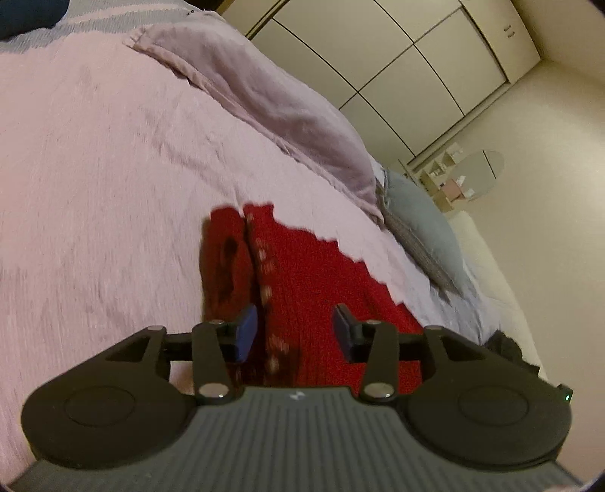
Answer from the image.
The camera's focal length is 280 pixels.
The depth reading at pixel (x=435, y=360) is 7.0 cm.
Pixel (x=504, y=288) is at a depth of 120.3 cm.
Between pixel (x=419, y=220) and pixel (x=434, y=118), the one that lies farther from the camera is pixel (x=434, y=118).
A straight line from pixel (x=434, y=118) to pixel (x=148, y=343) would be 257.2 cm long.
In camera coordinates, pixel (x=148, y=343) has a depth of 8.0 cm.
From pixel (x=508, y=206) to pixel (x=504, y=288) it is 67.4 cm.
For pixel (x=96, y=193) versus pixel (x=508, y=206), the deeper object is pixel (x=508, y=206).
